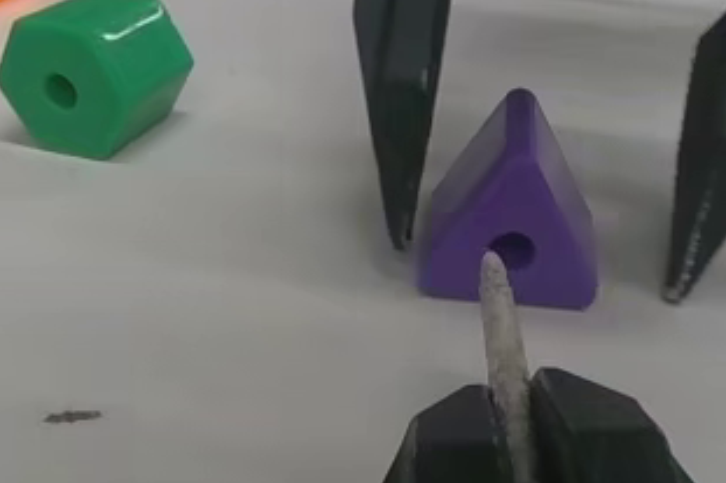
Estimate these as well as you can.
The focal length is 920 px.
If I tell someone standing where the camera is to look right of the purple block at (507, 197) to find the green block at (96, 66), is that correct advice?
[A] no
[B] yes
[A]
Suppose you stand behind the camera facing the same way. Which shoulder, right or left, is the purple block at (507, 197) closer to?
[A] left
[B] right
[B]
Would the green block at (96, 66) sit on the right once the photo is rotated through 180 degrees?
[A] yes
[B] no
[A]
